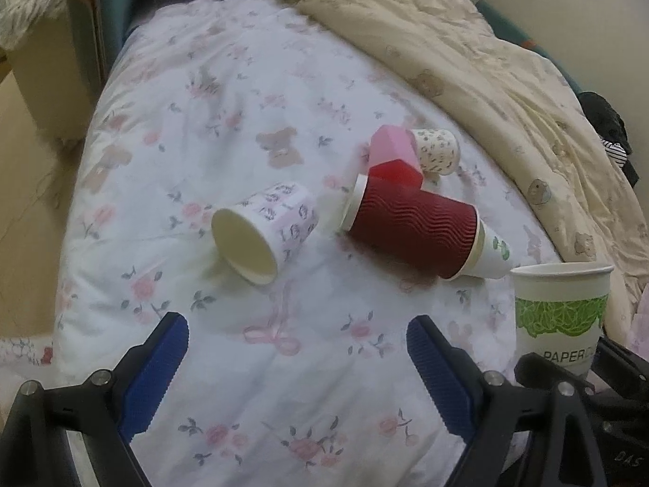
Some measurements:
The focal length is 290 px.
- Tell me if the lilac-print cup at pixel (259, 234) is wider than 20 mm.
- yep
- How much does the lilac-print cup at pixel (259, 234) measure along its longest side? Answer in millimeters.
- 90 mm
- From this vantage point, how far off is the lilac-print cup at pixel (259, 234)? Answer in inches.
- 7.8 in
